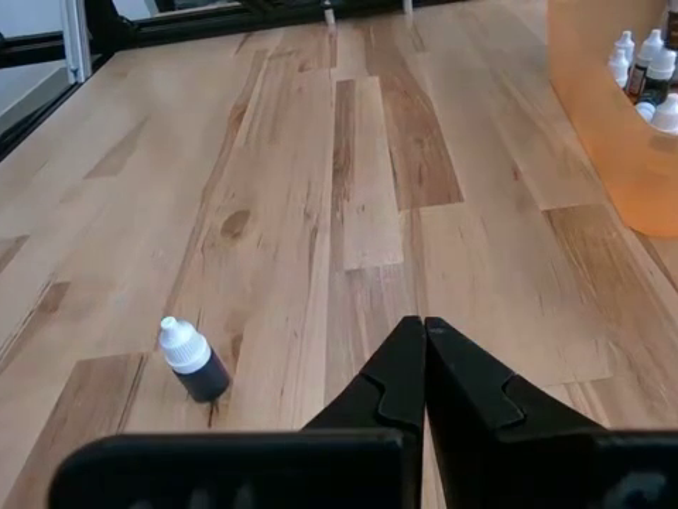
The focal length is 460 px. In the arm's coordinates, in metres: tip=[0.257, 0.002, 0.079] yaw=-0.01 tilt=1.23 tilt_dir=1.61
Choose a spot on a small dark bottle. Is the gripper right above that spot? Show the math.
Small dark bottle: at (192, 359)
Spot straight below the gripper: (441, 497)
Gap right in the picture ~ -0.099 m
Gap up in the picture ~ 0.048 m
Picture right, in the arm's axes = (cos(yaw), sin(yaw)) = (cos(-0.01), sin(-0.01)) = (1.000, -0.010)
Picture up, in the arm's axes = (-sin(yaw), cos(yaw)) = (0.010, 1.000)
Move = gap right * picture right + gap up * picture up = -0.099 * (1.000, -0.010) + 0.048 * (0.010, 1.000) = (-0.099, 0.049) m
Target = tip + move = (0.257, 0.002) + (-0.099, 0.049) = (0.158, 0.051) m
Distance to move = sqrt((-0.099)**2 + 0.049**2) = 0.110 m
Lined up (within 0.02 m)? 0.110 >= 0.02, so no
